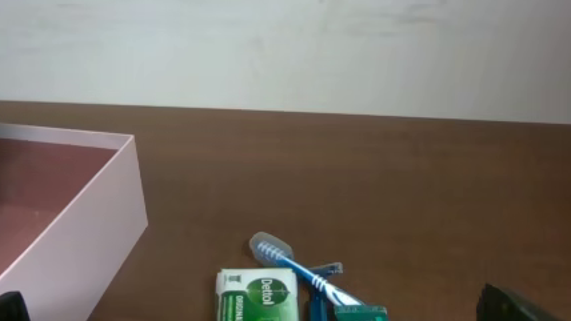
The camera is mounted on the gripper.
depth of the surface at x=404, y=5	22.0 in
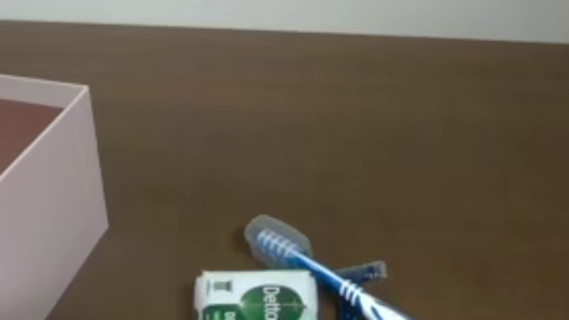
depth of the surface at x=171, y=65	21.9 in
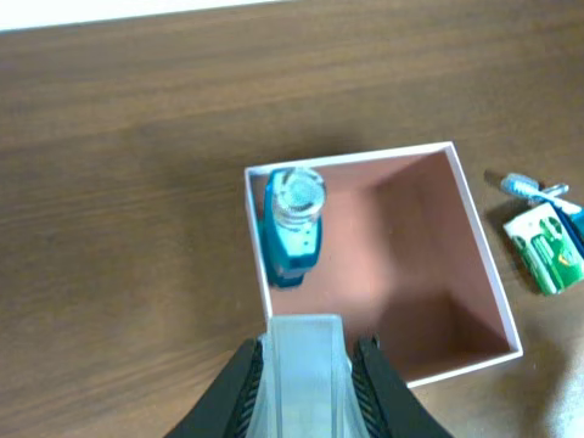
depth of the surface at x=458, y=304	15.2 in
